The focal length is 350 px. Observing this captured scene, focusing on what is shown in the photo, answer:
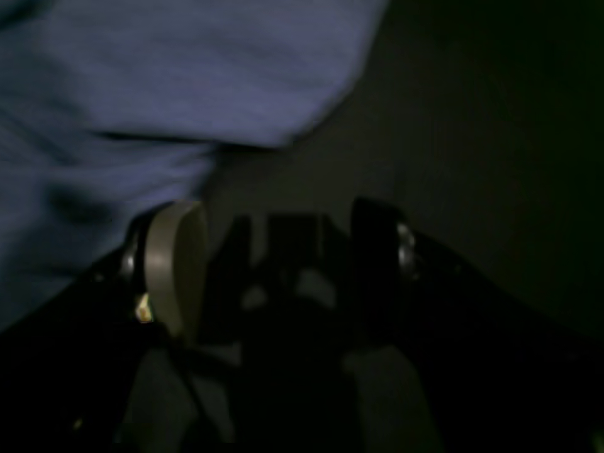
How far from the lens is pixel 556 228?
0.269m

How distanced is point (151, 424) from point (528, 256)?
11.17 inches

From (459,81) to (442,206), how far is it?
11.2 centimetres

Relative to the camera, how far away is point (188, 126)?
0.768 ft

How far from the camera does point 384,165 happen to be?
0.885ft

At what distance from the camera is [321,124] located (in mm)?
273

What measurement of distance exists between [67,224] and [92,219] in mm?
18

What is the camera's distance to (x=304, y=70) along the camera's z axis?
0.260m

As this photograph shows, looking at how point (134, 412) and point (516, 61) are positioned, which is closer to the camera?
point (134, 412)

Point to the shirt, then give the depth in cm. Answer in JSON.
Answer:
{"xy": [122, 95], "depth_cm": 22.6}

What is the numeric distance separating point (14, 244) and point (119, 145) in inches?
3.89

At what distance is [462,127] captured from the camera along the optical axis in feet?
0.936

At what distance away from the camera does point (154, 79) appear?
0.232 m

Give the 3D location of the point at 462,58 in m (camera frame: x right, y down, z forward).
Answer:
(0.135, -0.142, 0.302)

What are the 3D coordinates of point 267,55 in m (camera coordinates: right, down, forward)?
(-0.026, -0.125, 0.250)

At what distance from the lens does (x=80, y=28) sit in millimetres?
223

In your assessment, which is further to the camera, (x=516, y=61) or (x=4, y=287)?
(x=516, y=61)
